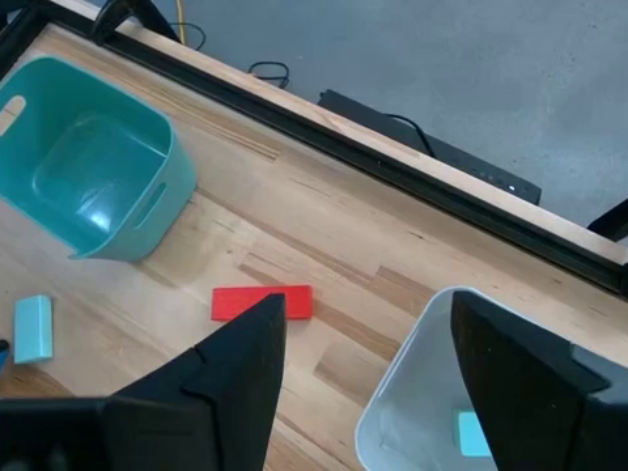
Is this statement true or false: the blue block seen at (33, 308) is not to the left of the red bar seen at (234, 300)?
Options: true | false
false
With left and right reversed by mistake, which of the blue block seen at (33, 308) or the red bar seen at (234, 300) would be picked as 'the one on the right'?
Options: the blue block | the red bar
the blue block
